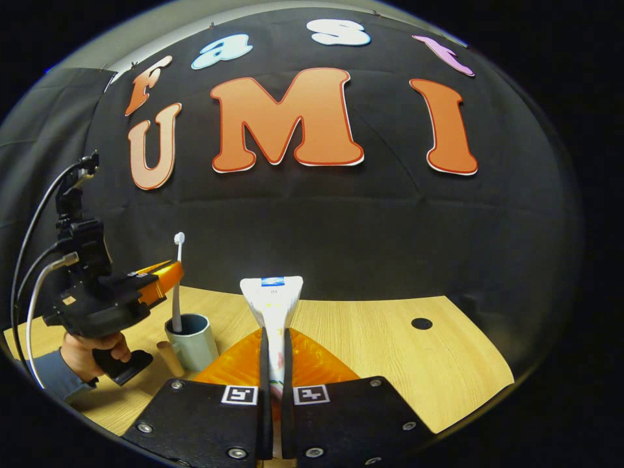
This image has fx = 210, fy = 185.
Give me the range from the camera to the light wooden tabletop at (374, 351). [centimetres] No need to be exact.
30 centimeters

What's the spatial distance between the white toothpaste tube at (272, 299) and the short tan cylinder at (169, 358) in centimetres? No need to be exact.
21 centimeters

depth of the point at (312, 380)
[centimetres] No need to be exact.
7 centimeters

Not the pixel distance, the real one: how far is the point at (232, 201) from the grey-blue cup at (192, 341) in centimetres? No need to be exact.
39 centimeters

how about the point at (308, 377), is it farther than 6 centimeters from the camera
Reply YES or NO.
YES

